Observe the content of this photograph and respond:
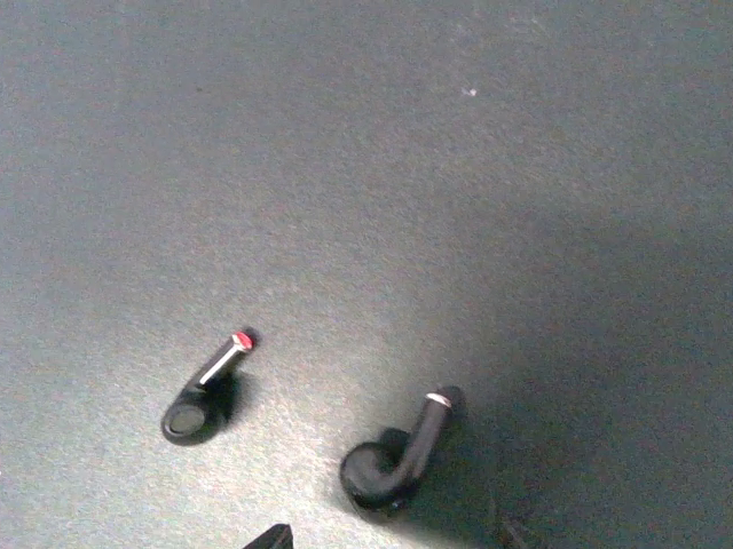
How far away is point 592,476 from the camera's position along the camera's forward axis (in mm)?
104

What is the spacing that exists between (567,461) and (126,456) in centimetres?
12.1

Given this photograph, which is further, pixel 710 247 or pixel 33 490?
pixel 33 490

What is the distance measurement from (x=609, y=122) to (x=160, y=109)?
12.0 centimetres

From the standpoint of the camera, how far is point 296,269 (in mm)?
129

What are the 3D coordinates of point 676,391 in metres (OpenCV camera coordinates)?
(0.064, 0.024, 0.099)

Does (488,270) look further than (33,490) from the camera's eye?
No

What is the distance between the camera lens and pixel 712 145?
0.10 metres

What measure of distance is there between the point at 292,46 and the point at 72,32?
0.08 meters

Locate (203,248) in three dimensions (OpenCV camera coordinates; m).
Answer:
(-0.045, -0.007, 0.139)

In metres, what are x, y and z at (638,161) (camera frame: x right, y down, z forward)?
(0.058, -0.024, 0.103)

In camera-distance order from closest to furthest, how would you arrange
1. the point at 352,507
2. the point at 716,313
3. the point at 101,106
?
the point at 716,313
the point at 352,507
the point at 101,106

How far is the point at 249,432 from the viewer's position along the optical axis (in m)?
0.13

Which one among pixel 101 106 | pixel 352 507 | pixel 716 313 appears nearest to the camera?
pixel 716 313

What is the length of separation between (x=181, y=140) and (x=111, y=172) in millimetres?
27

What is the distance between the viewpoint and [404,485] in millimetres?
109

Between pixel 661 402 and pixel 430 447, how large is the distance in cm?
5.0

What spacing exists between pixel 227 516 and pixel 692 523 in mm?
111

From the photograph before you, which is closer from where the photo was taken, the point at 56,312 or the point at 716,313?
the point at 716,313

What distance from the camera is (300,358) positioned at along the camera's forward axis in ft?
0.42

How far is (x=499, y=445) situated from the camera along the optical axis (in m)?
0.11

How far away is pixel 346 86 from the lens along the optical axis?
126mm

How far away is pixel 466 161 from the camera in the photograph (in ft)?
0.38
